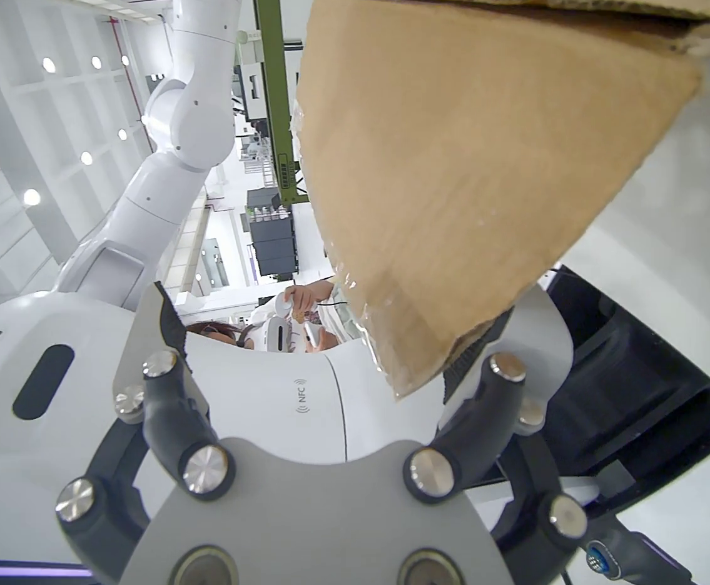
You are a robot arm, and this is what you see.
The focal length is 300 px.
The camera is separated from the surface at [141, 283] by 426 millimeters.
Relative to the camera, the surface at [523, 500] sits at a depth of 74 millimeters.
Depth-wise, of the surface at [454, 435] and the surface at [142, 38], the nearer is the surface at [454, 435].
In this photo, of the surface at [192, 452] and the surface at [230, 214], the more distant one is the surface at [230, 214].
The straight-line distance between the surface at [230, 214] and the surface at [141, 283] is 6188 millimeters.
